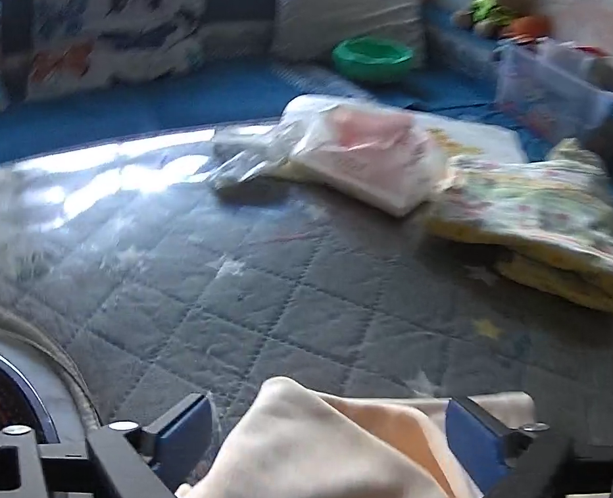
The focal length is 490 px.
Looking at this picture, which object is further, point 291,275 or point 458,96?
point 458,96

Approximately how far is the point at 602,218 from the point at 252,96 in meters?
1.22

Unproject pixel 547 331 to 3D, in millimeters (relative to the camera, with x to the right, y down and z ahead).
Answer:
(177, 58, 326)

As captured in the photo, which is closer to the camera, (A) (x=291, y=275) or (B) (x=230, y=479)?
(B) (x=230, y=479)

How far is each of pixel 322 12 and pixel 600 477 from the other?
185.1 cm

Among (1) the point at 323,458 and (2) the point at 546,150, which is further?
(2) the point at 546,150

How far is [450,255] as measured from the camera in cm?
38.4

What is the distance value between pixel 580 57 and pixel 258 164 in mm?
1248

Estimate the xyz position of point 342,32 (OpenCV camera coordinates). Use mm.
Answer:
(126, -811, 1710)

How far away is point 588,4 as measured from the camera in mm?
1342

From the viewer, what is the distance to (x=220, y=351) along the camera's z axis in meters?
0.29

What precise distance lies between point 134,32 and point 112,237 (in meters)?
1.39

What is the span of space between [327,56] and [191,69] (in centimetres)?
49.5

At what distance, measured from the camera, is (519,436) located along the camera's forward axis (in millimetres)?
95

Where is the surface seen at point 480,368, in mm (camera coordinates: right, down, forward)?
(111, 76, 295)

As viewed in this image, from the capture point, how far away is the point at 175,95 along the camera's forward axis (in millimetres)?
1416

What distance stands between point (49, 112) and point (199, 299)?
128.7 centimetres

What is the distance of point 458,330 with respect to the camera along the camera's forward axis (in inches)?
12.57

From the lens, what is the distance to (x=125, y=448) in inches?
3.48

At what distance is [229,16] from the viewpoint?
1.67 metres

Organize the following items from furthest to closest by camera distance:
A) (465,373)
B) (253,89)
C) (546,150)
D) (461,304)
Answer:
(253,89)
(546,150)
(461,304)
(465,373)

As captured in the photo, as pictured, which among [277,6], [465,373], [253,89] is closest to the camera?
[465,373]

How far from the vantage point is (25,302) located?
0.30 m
